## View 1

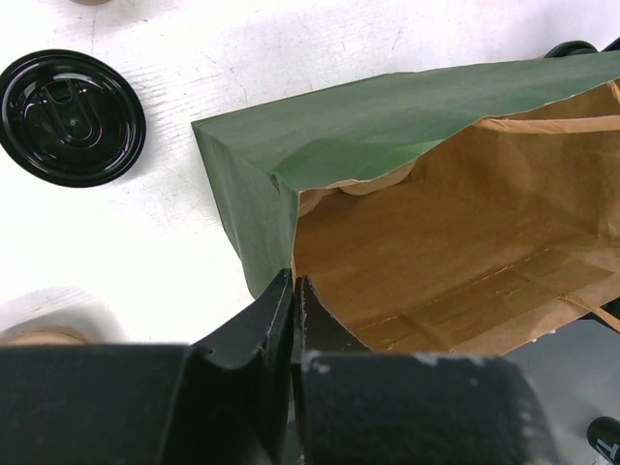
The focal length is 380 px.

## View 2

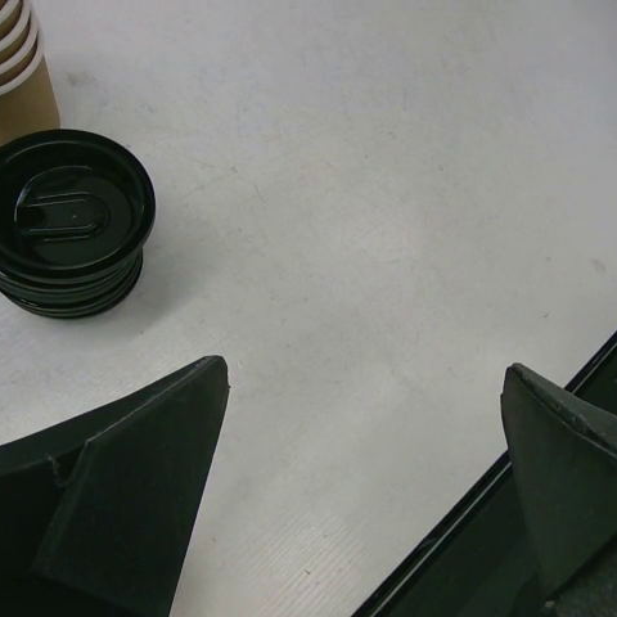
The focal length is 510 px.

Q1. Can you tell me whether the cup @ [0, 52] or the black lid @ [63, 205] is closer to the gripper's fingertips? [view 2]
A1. the black lid

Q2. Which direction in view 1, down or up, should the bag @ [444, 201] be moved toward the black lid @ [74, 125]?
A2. up

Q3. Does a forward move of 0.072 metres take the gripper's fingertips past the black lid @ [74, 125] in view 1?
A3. no

